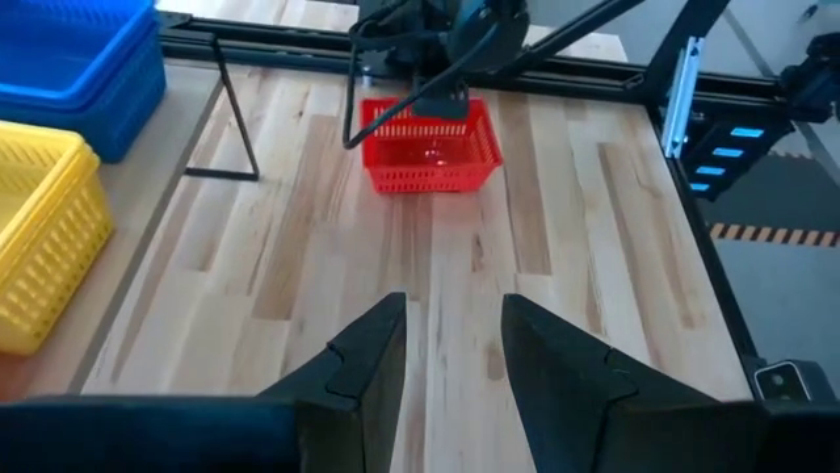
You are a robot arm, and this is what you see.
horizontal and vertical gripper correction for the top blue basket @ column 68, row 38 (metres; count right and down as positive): [-0.282, -0.091]
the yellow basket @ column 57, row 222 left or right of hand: left
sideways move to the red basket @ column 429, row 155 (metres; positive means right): -0.003
